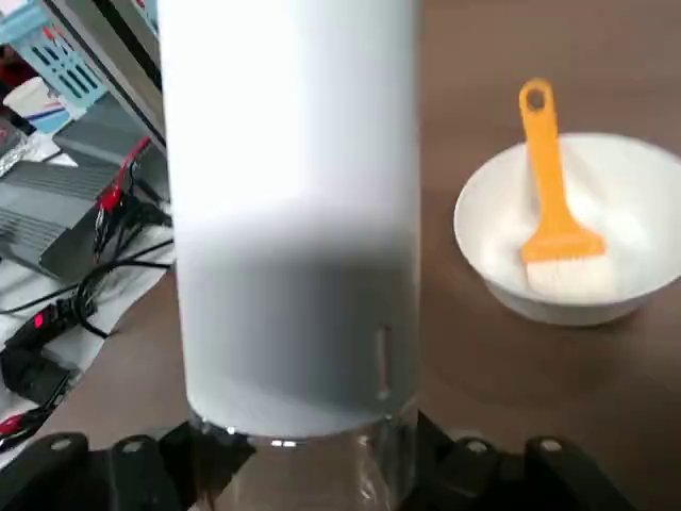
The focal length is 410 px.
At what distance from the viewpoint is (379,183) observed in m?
0.081

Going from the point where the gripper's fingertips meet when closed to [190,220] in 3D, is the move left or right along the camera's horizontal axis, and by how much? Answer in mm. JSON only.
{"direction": "left", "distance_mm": 23}

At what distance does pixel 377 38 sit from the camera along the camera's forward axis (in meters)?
0.076

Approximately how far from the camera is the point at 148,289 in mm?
376

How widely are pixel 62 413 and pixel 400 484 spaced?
0.343 metres

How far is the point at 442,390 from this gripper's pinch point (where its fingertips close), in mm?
101

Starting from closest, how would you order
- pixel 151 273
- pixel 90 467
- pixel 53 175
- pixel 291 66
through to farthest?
pixel 291 66 < pixel 90 467 < pixel 151 273 < pixel 53 175

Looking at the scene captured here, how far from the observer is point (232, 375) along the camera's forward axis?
8.7 centimetres

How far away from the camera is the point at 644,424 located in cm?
19.0

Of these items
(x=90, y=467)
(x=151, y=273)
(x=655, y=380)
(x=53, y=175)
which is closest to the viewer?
(x=90, y=467)

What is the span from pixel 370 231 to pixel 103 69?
0.297m

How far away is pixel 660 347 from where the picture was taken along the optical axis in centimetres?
20.5

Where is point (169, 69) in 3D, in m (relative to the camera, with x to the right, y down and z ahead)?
(-0.035, -0.038, 0.082)

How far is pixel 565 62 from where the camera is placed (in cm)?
36.1

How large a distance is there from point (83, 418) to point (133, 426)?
2.09 inches

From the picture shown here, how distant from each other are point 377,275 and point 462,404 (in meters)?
0.168

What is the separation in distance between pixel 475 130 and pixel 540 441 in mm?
301

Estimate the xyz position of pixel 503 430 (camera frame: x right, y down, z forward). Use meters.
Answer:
(0.082, 0.086, 0.208)

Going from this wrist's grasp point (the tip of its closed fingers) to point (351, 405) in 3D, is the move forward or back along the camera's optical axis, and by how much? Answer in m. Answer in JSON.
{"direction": "back", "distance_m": 0.068}

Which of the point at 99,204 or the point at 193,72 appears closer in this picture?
the point at 193,72

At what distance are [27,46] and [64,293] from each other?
19.88 inches

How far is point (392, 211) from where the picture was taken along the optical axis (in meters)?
0.084

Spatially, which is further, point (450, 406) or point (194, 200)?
point (450, 406)

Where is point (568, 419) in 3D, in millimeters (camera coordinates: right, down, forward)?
(111, 78, 201)

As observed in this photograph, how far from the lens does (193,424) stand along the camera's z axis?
101mm

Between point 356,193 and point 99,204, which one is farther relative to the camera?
point 99,204

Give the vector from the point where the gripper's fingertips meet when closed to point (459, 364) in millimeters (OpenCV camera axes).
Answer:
(75, 9, 80)
